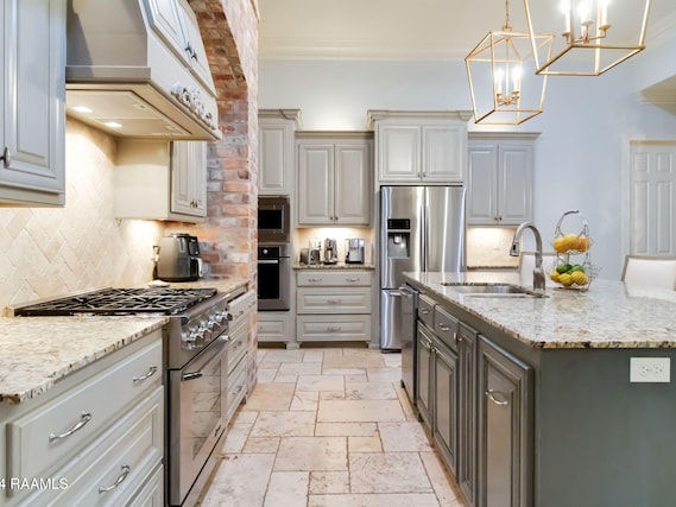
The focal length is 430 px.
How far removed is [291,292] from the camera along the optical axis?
479 cm

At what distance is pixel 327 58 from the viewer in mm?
5318

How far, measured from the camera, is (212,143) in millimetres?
3242

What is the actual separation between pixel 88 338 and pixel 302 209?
3.72 meters

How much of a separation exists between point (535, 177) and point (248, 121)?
3.72 m

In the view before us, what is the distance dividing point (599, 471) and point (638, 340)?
39 cm

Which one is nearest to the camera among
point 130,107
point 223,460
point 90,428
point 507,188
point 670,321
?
point 90,428

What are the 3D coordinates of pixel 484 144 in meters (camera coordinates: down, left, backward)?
(-1.27, -1.70, -5.02)

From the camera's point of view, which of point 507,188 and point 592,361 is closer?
point 592,361

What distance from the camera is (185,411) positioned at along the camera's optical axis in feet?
5.89

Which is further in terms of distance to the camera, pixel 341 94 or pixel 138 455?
pixel 341 94

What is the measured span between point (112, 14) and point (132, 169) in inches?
47.6

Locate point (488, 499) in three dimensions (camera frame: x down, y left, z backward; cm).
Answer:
(89, -54, -156)

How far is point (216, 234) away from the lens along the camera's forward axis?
127 inches

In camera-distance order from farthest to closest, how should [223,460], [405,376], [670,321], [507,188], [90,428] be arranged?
[507,188]
[405,376]
[223,460]
[670,321]
[90,428]

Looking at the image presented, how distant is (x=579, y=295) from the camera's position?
7.28 feet

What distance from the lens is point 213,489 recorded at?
2.11m

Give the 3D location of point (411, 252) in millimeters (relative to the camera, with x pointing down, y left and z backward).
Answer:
(-13, -794, -4653)

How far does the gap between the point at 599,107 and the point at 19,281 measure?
6.19 metres

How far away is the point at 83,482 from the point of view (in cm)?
114

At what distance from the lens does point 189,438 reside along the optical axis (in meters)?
1.84

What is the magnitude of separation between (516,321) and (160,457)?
1406 mm
